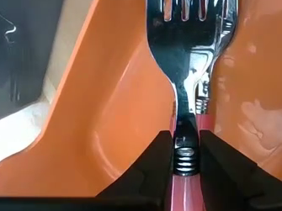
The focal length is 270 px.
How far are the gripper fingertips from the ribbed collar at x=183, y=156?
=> 1.3 cm
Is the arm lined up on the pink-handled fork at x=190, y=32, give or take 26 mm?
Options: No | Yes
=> No
